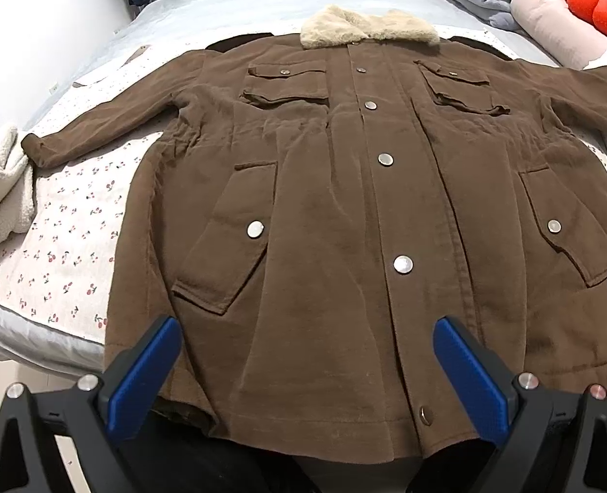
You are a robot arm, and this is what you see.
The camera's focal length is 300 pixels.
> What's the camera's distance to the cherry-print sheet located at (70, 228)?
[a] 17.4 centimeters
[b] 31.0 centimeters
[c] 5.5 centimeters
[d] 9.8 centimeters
b
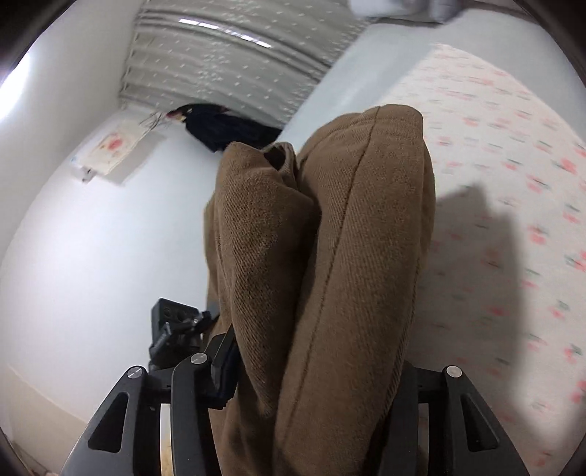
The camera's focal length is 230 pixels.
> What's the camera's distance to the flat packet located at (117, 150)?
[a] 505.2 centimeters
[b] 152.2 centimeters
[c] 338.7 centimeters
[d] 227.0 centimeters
b
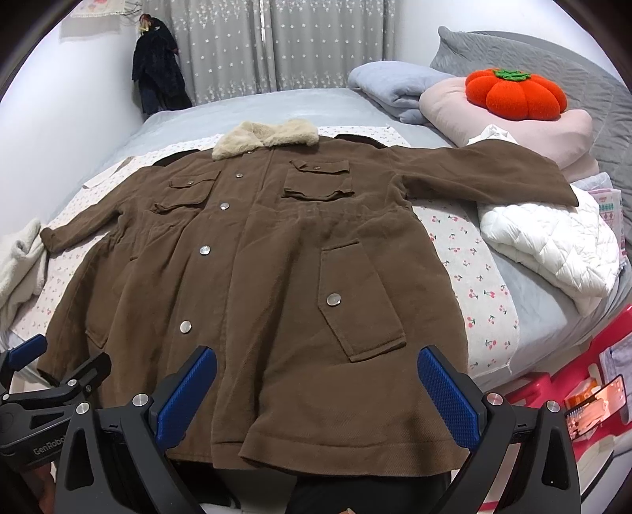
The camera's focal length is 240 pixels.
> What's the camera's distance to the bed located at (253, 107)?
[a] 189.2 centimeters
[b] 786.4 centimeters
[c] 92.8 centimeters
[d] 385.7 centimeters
c
